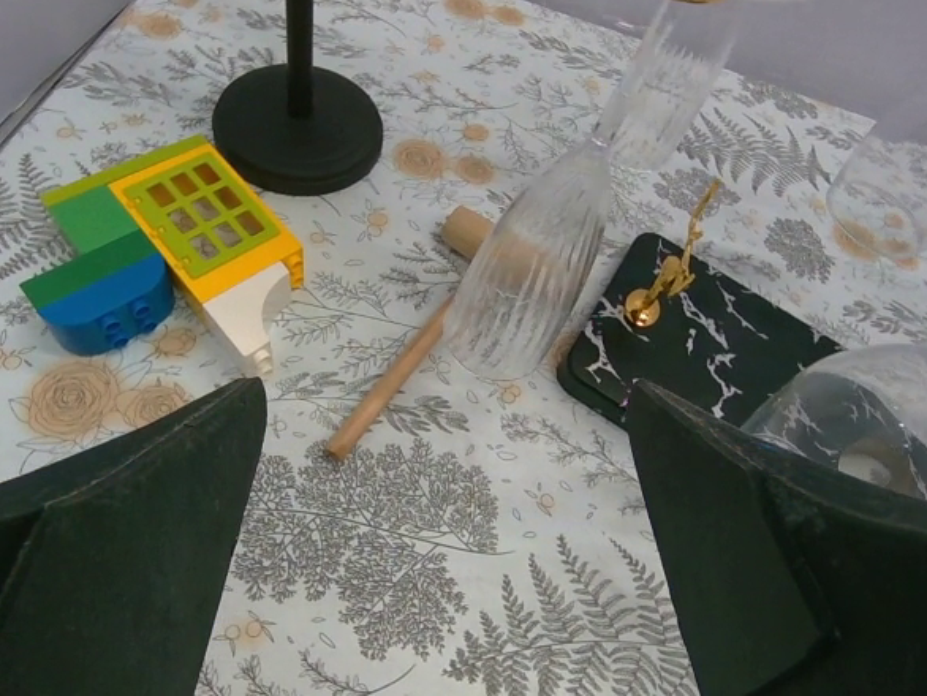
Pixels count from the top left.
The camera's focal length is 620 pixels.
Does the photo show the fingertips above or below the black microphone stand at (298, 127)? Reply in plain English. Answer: In the photo, the fingertips are below the black microphone stand at (298, 127).
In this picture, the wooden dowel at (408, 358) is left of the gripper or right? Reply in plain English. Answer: Left!
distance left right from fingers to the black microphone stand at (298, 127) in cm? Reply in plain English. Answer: Looks like 10.4 centimetres left.
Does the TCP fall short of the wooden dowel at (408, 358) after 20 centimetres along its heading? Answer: No
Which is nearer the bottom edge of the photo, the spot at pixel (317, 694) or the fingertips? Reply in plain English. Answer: The spot at pixel (317, 694) is nearer the bottom of the photo than the fingertips.
